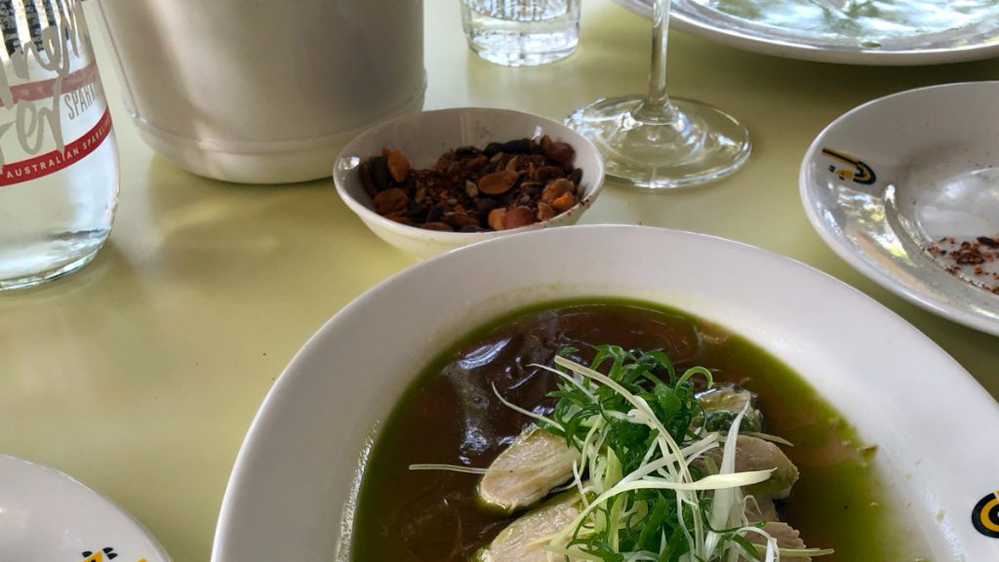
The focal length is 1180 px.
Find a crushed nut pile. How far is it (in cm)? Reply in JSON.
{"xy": [475, 185], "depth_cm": 47.6}
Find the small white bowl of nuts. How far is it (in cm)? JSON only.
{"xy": [466, 176], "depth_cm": 48.1}
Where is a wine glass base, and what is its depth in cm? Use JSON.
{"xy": [662, 142], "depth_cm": 53.4}
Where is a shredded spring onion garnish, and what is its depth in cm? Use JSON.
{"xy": [648, 466], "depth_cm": 34.2}
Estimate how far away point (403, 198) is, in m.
0.464
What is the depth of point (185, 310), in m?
0.446
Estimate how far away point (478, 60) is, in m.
0.630
